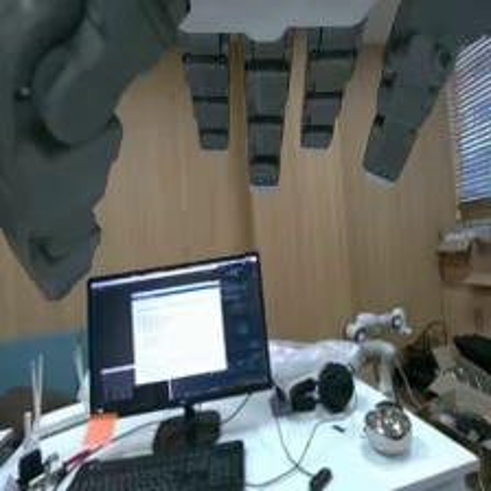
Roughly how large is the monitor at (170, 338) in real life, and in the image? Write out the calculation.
Actual span ≈ 53.6 cm
Edge pixels: (91, 346), (266, 329)
Apparent span = √((266 − 91)² + (346 − 329)²) = 176 px
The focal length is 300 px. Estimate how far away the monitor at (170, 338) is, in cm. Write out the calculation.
Depth = focal length × actual span / apparent span = 300 × 53.6 / 176 = 91.4 cm
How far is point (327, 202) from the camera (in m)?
2.684
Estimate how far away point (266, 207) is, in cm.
256.5
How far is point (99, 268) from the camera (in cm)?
246.8
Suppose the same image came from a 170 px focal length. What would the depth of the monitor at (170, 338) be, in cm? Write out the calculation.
Depth = focal length × actual span / apparent span = 170 × 53.6 / 176 = 51.8 cm
